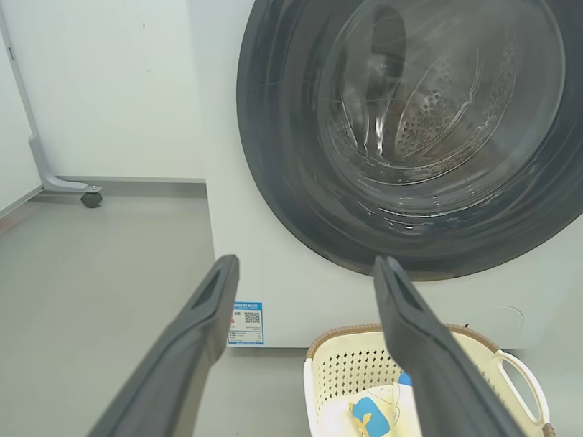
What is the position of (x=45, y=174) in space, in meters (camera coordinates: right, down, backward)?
(-0.797, -0.144, -1.155)

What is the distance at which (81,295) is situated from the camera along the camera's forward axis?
0.804 metres

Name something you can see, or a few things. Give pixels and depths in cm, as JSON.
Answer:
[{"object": "door", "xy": [276, 151], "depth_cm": 43.3}, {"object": "basket", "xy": [341, 377], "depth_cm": 55.3}]

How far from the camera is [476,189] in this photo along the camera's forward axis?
488 mm

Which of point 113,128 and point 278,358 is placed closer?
point 278,358

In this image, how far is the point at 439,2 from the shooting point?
1.252ft

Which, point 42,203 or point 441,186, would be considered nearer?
point 441,186

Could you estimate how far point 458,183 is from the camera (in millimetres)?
495

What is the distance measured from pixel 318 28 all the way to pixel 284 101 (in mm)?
86

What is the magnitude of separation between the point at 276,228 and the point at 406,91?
25.4cm

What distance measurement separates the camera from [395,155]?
490 mm

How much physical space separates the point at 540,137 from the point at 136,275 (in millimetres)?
843

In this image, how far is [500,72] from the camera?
42.0cm

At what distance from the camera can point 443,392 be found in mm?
65

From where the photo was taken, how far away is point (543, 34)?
377mm

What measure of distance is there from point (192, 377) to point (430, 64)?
1.504ft

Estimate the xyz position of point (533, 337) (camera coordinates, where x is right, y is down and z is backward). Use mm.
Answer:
(434, 216, -618)

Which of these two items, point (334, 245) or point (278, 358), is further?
point (278, 358)
